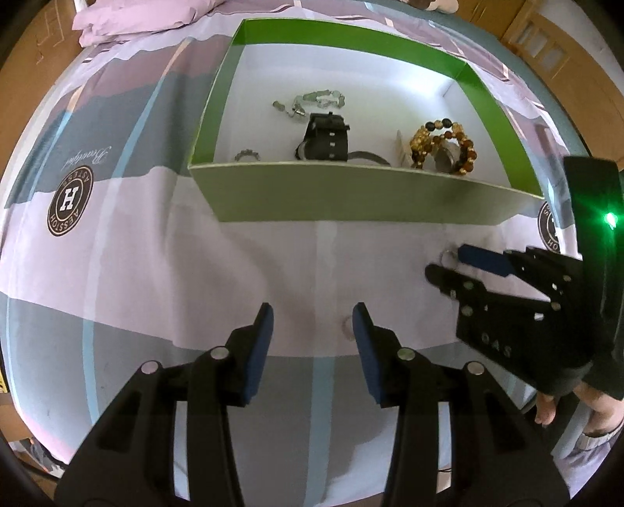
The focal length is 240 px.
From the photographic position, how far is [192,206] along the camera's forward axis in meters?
0.17

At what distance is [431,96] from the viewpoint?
254 mm

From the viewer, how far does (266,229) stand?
0.17m

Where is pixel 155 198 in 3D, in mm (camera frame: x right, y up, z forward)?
(-126, 39, 159)

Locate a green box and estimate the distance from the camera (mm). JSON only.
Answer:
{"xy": [351, 194], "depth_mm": 141}

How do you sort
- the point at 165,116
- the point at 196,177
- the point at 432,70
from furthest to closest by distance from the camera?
the point at 432,70, the point at 165,116, the point at 196,177

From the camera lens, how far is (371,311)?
166mm

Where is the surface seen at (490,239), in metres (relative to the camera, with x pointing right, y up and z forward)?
(0.186, 0.009, 0.200)

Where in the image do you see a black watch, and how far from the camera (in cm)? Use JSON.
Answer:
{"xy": [325, 136], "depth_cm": 12.7}

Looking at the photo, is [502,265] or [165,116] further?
[165,116]

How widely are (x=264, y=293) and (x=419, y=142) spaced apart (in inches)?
7.22

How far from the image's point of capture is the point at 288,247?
0.561 ft

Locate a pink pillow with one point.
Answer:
(148, 15)

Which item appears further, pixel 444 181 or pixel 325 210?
pixel 325 210

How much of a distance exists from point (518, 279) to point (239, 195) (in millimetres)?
286

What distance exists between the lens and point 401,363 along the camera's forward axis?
2.84 inches

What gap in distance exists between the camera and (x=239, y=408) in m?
0.13

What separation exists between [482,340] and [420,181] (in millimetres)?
95

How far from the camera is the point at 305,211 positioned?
163 millimetres

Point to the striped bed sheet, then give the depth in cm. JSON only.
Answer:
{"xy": [116, 273], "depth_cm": 14.6}

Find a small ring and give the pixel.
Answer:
(346,325)

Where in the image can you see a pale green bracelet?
[316,97]

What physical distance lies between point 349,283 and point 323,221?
50mm
